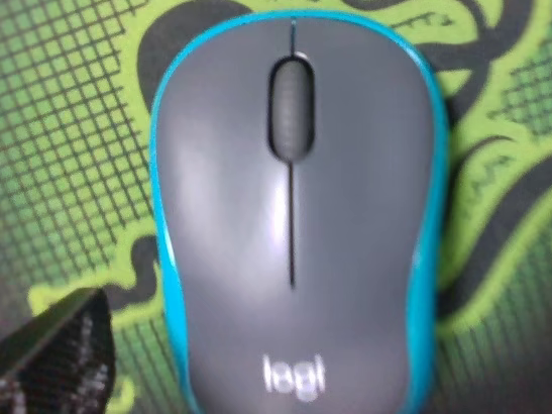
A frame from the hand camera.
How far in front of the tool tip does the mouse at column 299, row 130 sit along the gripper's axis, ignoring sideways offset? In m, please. 0.009 m ahead.
